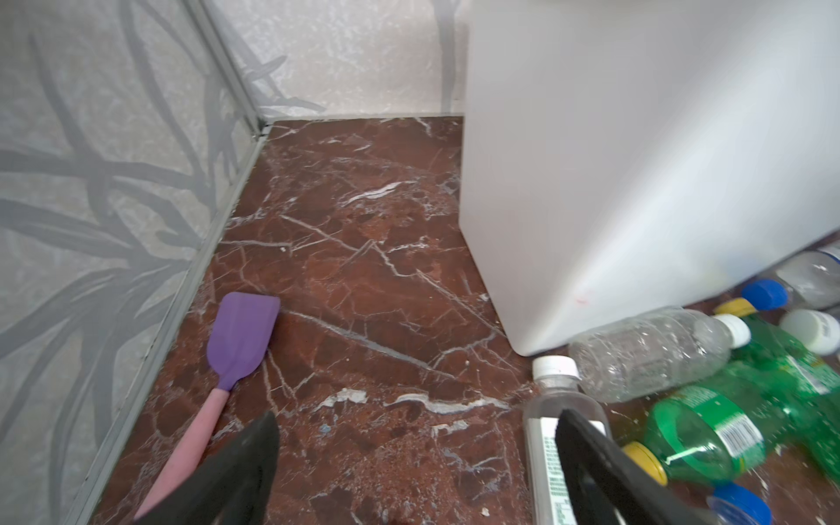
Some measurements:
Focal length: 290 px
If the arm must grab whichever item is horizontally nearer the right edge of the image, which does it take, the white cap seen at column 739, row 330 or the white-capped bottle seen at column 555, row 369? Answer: The white cap.
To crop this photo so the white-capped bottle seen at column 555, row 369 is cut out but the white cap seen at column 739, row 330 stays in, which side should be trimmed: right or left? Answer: Left.
